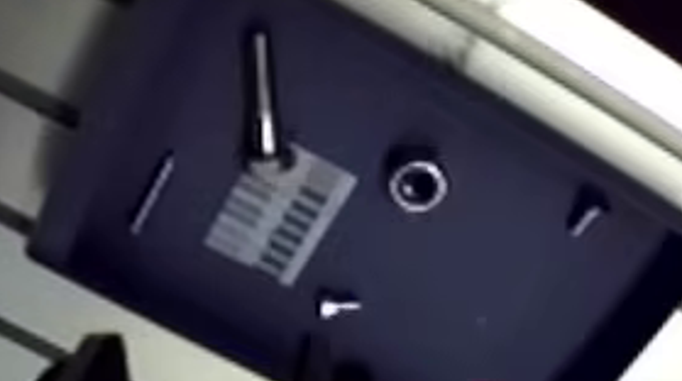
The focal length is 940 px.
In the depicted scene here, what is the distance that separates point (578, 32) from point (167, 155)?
14.8 centimetres

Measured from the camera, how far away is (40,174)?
0.342m

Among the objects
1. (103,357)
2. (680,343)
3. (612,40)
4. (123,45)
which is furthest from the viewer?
(680,343)

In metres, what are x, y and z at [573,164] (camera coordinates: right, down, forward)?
(0.075, -0.009, 0.297)

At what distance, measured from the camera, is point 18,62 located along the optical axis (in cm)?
32.4

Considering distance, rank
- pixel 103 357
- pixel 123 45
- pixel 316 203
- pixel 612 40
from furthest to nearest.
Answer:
pixel 316 203 > pixel 612 40 > pixel 123 45 > pixel 103 357

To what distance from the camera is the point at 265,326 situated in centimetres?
35.3

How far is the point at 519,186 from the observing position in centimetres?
32.7

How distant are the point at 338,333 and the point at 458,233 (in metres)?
0.060

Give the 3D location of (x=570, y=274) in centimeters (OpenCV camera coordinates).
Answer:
(8.5, 3.1, 34.0)

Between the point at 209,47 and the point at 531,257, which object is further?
the point at 531,257

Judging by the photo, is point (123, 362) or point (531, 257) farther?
point (531, 257)

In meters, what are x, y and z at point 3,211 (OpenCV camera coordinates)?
(-0.133, 0.006, 0.353)

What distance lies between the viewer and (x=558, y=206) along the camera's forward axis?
1.081 ft

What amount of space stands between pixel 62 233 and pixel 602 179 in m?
0.183

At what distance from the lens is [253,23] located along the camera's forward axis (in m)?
0.308

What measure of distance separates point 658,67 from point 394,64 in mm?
96

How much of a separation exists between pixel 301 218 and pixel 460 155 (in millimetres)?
61

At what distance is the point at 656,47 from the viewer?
31.1 cm

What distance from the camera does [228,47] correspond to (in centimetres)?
31.2

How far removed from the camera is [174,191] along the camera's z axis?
334mm

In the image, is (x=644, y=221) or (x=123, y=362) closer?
(x=123, y=362)

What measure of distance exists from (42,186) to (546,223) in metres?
0.187
